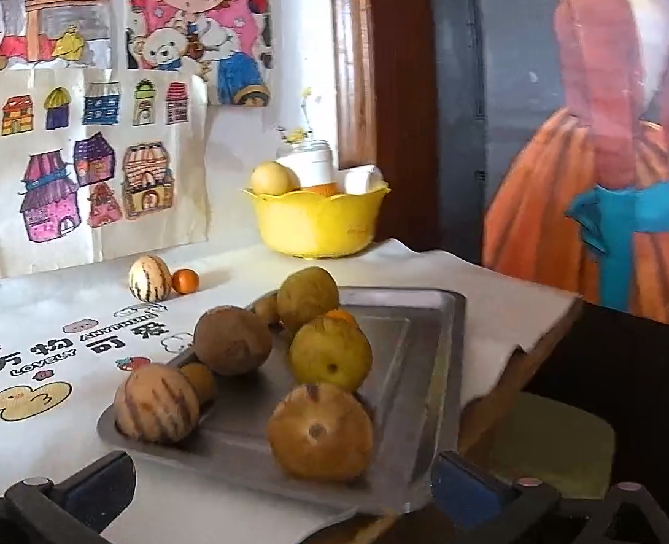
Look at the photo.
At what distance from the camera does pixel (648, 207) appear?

Along the camera's viewing axis, pixel (648, 207) is 0.668 m out.

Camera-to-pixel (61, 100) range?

The estimated depth of pixel (61, 100) from the camera is 0.469 m.

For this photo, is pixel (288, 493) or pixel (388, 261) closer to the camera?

Comparing how far pixel (288, 493) and pixel (388, 261) are from the camera, the nearer is pixel (288, 493).

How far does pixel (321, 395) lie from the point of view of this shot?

The scene depth at pixel (321, 395) is 0.208 m.

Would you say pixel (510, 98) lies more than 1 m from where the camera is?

Nope

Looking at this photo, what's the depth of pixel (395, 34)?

Pixel (395, 34) lies at roughly 0.733 m from the camera.

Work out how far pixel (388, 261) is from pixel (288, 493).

The distance of pixel (388, 261) from pixel (288, 493) is about 0.485 m.

